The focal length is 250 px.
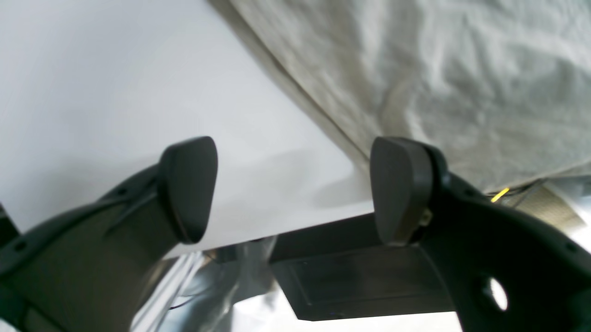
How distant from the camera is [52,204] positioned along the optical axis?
0.230 metres

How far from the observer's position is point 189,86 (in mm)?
154

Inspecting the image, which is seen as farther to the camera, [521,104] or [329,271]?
[329,271]

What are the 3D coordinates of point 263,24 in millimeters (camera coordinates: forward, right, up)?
(131, -19, 76)

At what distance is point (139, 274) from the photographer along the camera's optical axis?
0.072 metres

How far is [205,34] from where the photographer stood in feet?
0.458

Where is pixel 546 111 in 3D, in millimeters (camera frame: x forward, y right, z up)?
(123, 122, 29)

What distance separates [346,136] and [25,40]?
0.224m

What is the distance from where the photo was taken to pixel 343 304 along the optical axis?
2.010ft

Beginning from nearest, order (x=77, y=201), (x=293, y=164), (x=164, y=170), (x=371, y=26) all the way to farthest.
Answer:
(x=164, y=170)
(x=371, y=26)
(x=293, y=164)
(x=77, y=201)

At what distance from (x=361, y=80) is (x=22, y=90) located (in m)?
0.246

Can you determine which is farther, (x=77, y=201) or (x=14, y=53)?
(x=77, y=201)

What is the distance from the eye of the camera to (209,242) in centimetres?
21.1

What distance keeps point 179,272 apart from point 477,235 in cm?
66.1

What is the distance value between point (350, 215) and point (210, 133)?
0.109m

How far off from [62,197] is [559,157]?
1.199 feet

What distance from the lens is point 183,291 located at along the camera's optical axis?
0.589m

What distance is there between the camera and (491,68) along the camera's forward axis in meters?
0.120

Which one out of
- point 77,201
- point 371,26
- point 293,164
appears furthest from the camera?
point 77,201

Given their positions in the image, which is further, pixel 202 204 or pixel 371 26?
pixel 371 26

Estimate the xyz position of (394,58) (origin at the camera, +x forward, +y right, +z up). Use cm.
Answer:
(12.7, 4.7, 5.6)

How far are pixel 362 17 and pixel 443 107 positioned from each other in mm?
62

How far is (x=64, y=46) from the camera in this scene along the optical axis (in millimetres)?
161
